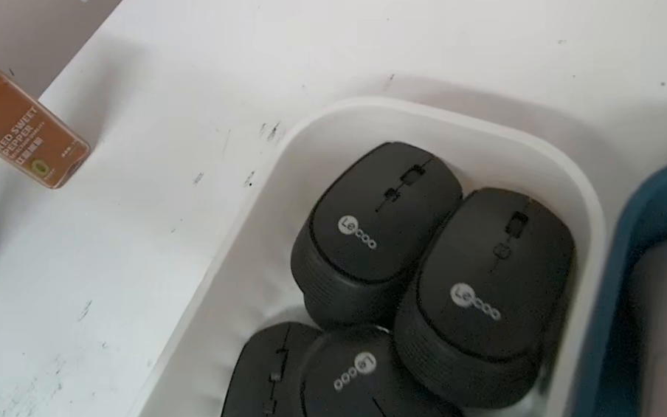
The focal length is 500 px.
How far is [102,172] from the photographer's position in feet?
1.269

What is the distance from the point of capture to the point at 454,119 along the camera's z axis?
244mm

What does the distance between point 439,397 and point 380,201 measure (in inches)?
3.33

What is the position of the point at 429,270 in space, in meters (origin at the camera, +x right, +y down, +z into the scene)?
(0.041, 0.024, 0.214)

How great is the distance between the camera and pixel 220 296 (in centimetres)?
25.0

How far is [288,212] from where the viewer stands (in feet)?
0.910

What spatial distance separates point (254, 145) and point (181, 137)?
63mm

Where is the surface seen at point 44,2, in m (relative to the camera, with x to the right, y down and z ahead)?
(-0.282, -0.189, 0.486)

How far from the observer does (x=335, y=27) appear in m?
0.384

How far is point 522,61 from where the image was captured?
323 mm

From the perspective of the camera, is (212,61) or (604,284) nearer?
(604,284)

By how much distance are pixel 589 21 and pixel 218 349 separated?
301mm

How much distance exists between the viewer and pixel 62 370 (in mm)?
323

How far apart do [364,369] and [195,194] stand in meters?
0.190

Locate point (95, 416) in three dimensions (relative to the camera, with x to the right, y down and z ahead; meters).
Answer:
(-0.139, 0.113, 0.304)

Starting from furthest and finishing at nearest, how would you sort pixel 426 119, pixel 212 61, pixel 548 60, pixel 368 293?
1. pixel 212 61
2. pixel 548 60
3. pixel 426 119
4. pixel 368 293

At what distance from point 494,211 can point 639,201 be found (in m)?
0.058

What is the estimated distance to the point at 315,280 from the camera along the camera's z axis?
232mm

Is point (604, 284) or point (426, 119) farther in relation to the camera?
point (426, 119)

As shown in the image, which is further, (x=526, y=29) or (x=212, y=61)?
(x=212, y=61)

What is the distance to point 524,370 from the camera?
0.197 metres

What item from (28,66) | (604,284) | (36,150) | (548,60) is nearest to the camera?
(604,284)

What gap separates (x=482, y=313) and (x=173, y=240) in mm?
221
